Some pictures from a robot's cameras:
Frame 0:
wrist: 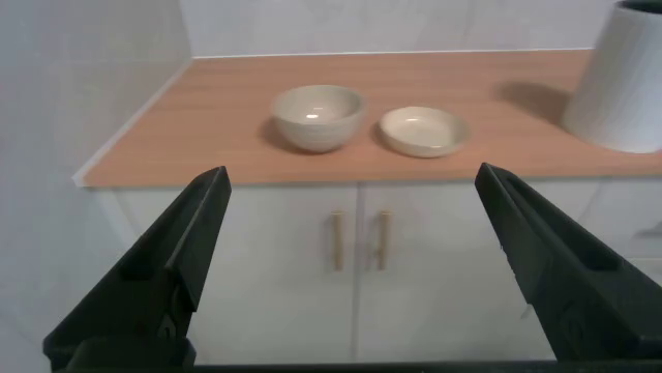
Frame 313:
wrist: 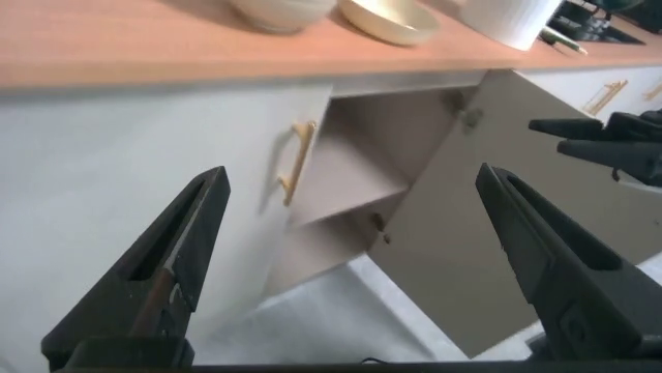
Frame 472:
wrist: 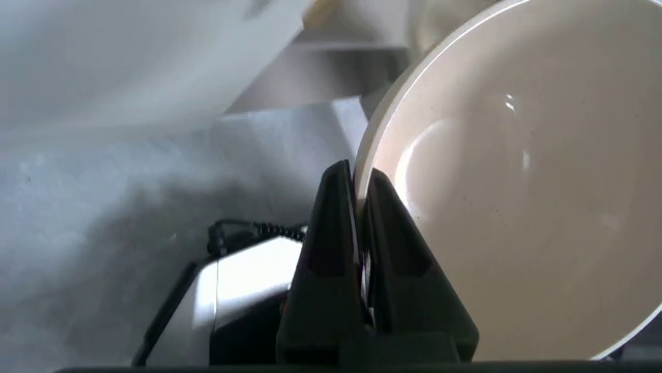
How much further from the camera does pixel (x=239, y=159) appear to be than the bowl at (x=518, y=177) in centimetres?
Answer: Approx. 60.2 cm
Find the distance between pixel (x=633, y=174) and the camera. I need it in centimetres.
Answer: Approx. 17.0 cm
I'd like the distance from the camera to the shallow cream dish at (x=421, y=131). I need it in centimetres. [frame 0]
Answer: Approx. 50.3 cm
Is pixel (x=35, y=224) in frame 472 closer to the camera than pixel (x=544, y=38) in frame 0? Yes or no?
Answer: Yes
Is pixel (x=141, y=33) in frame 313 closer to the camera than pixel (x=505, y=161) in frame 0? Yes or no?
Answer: Yes
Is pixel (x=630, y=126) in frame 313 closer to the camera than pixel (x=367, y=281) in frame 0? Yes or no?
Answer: Yes
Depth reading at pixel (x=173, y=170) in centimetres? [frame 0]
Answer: Approx. 45.4 cm
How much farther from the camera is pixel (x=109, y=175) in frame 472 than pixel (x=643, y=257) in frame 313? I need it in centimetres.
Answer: 8.8 cm
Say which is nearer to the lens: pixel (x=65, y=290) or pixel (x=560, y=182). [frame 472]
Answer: Pixel (x=560, y=182)
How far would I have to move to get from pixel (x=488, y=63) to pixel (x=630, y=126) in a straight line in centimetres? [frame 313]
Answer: Approx. 20.7 cm
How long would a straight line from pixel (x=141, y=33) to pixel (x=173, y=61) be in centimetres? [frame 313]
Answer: Approx. 5.3 cm
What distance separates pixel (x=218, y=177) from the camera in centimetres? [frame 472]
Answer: Approx. 75.9 cm
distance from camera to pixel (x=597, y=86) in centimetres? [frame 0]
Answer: Approx. 44.6 cm
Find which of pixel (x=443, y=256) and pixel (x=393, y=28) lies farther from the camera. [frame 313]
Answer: Pixel (x=443, y=256)
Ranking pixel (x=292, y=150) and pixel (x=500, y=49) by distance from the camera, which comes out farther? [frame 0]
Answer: Pixel (x=500, y=49)
